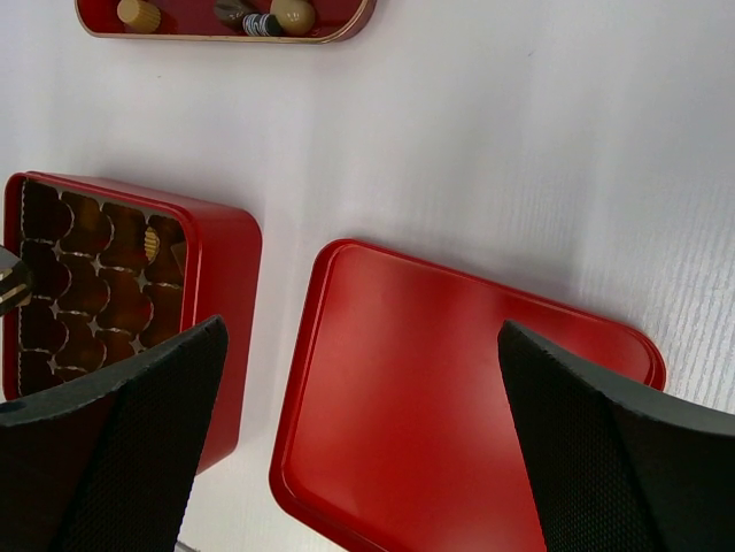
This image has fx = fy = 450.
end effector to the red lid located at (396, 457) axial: 0.6 centimeters
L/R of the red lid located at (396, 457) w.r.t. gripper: Right
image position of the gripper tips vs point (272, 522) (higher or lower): Higher
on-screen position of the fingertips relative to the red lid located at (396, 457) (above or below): Above
